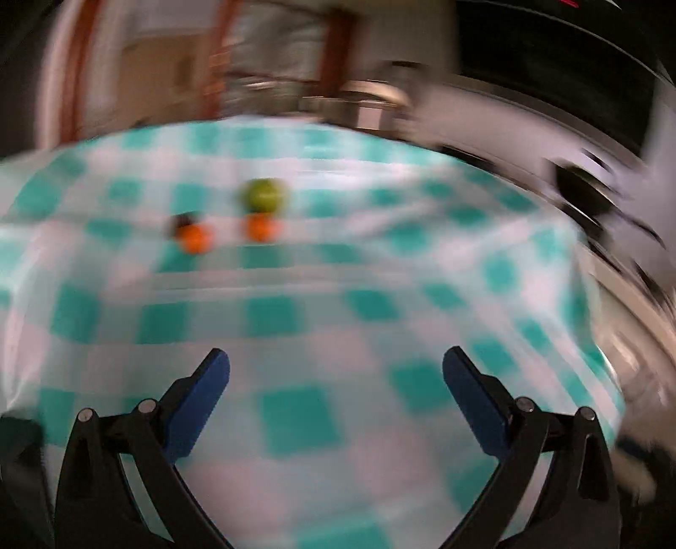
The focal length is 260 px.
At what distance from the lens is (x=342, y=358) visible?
0.232 m

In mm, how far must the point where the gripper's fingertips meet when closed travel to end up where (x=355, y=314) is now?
154

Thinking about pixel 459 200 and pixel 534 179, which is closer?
pixel 459 200

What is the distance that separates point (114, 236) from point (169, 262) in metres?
0.088

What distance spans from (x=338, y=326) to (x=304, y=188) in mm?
264

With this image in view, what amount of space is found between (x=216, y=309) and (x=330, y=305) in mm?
124

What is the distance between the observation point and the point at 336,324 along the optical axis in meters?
0.267

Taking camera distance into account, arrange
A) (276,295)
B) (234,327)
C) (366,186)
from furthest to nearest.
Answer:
(366,186) > (276,295) > (234,327)

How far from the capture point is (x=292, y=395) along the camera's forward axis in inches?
7.55

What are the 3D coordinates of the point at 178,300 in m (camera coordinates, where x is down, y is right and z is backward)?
(0.024, -0.175, -0.248)

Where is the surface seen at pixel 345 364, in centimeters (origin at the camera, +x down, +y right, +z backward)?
(7.8, 0.8, -22.7)

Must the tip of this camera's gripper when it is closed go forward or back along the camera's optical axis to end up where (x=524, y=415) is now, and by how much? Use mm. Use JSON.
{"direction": "back", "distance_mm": 75}

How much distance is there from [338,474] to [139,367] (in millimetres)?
186

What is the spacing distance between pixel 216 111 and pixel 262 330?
127.3 centimetres

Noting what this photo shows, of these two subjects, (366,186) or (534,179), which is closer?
(366,186)

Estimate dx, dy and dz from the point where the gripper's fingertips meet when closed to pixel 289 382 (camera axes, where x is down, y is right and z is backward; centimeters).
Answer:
(5.2, -3.9, -7.1)

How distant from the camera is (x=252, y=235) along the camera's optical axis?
35.8cm

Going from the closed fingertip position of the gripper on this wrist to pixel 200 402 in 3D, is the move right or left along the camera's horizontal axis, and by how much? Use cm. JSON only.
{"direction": "left", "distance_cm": 4.8}

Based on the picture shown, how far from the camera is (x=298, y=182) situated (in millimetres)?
420

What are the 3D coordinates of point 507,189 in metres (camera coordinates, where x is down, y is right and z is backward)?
(-0.172, 0.329, -0.405)

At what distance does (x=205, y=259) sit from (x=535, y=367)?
46.0cm

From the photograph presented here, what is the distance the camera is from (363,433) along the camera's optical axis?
0.570 feet

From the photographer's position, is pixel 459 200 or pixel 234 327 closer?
pixel 234 327

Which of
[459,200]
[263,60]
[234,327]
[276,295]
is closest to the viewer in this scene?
[234,327]

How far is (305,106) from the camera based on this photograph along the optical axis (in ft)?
3.919

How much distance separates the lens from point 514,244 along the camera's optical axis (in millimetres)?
343

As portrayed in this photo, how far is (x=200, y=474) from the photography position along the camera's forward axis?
120 mm
